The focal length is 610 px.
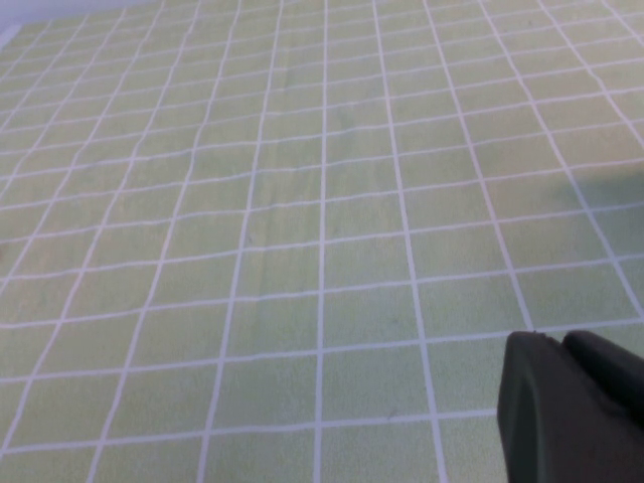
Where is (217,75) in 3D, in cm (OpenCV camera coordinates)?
(-8.9, -15.5, 54.1)

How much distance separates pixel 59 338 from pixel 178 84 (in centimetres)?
29.3

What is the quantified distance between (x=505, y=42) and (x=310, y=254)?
278 mm

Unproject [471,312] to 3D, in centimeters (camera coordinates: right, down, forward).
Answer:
(7.3, 3.0, 28.8)

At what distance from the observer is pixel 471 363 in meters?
0.267

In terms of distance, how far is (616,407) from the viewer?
3.53 inches

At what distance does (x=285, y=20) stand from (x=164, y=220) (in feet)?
1.050

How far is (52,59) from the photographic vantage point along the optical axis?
2.098 feet

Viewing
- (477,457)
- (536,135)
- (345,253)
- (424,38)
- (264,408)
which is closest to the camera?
(477,457)

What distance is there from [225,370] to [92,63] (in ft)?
1.461

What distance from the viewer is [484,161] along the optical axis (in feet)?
1.240

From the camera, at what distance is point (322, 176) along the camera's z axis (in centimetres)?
39.6

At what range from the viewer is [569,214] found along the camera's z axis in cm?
32.8

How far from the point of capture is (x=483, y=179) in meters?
0.364

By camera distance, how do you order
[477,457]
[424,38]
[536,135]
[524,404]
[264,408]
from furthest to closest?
[424,38] → [536,135] → [264,408] → [477,457] → [524,404]

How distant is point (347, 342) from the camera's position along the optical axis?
28.8cm

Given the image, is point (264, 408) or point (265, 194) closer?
point (264, 408)

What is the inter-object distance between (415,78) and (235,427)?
1.049ft

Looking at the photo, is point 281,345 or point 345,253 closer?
point 281,345

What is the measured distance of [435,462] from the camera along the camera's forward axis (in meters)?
0.235

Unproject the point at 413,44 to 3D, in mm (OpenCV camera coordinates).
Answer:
(81, -176, 523)

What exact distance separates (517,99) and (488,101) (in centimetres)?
1.9

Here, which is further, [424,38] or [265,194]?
[424,38]
